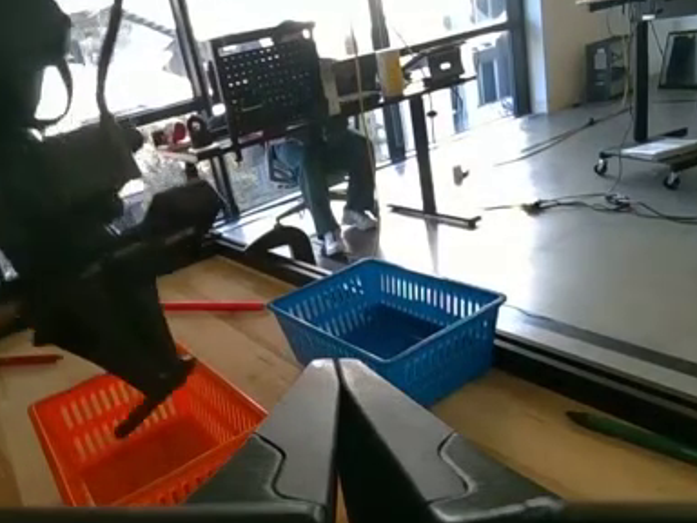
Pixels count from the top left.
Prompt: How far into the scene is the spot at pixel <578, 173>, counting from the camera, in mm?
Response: 3767

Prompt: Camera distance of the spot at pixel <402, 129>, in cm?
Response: 404

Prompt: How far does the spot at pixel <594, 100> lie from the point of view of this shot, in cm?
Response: 559

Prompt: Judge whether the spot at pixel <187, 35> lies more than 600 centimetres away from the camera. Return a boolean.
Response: false

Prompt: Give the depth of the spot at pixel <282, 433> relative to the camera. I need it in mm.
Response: 73

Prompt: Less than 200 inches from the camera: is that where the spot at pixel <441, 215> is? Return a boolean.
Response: true

